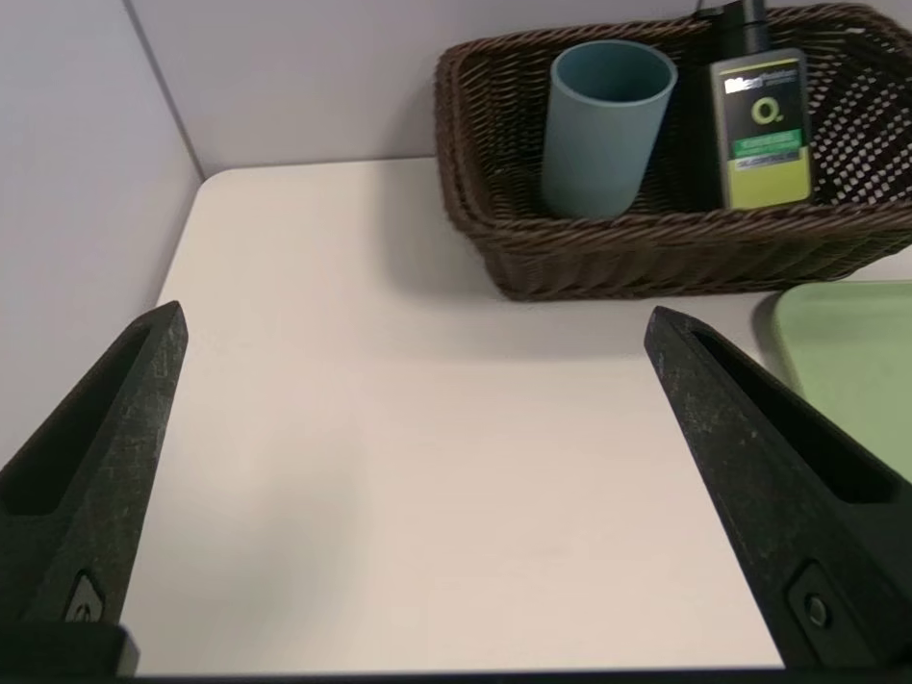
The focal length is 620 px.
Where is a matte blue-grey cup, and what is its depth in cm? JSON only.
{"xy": [615, 76], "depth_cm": 41.1}
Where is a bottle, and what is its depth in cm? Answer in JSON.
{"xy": [760, 95], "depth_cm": 38.9}
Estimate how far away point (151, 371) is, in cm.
10.2
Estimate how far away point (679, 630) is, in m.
0.298
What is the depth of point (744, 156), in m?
0.394
